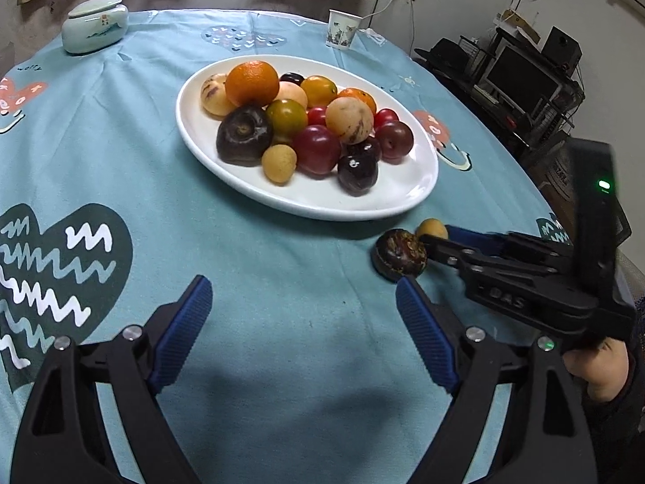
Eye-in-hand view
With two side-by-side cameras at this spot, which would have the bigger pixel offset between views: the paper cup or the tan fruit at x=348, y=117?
The tan fruit.
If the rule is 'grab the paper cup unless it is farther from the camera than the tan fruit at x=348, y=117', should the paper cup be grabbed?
No.
